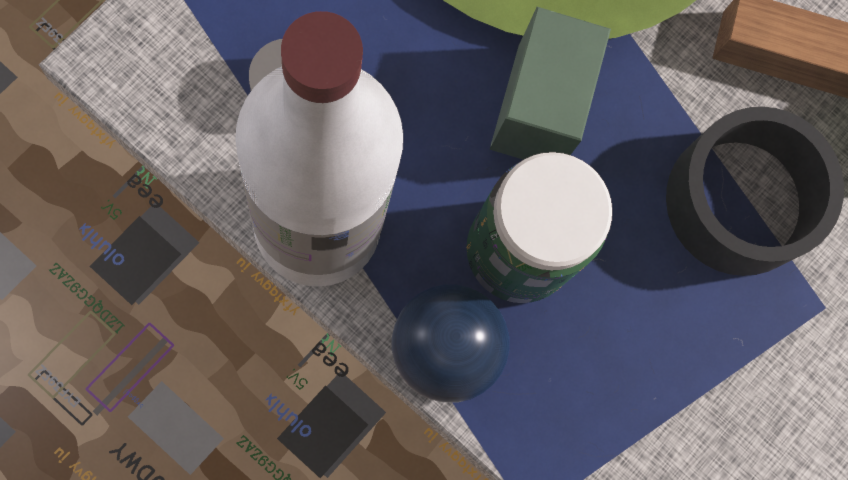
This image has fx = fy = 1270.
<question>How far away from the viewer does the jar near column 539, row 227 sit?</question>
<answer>25.6 inches</answer>
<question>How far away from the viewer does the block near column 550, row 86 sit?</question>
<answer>28.2 inches</answer>
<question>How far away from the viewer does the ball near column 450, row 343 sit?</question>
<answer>26.9 inches</answer>
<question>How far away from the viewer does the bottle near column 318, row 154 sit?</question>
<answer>20.9 inches</answer>
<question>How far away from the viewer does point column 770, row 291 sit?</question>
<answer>30.5 inches</answer>
